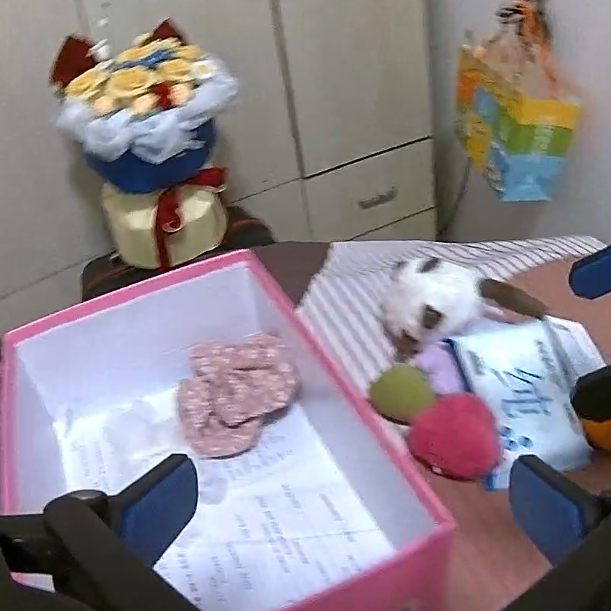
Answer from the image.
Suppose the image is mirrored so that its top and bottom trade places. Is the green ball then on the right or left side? right
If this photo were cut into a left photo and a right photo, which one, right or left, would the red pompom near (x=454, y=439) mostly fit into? right
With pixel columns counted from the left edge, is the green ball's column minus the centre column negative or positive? positive
